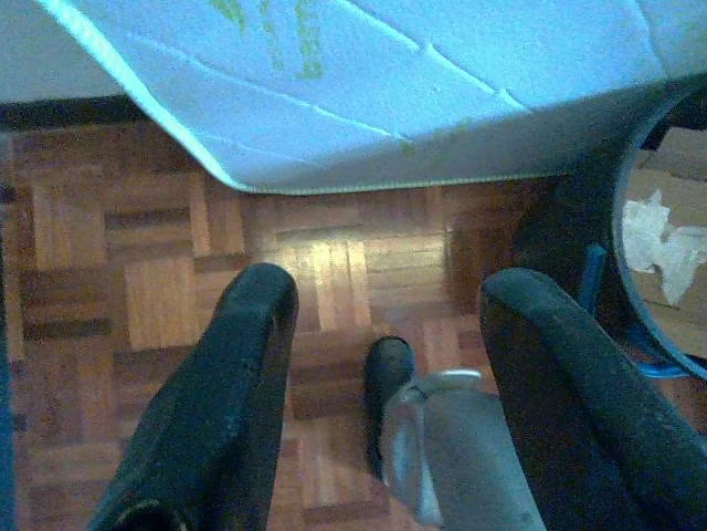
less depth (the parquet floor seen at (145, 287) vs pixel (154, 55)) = pixel (154, 55)
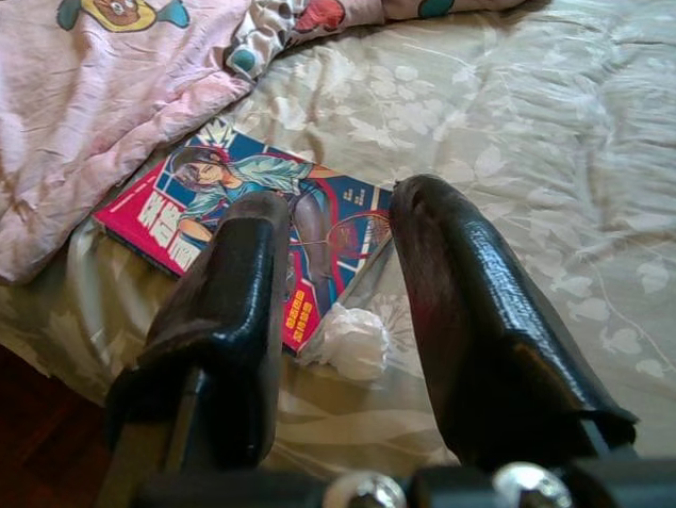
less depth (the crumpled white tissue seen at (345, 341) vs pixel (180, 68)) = crumpled white tissue seen at (345, 341)
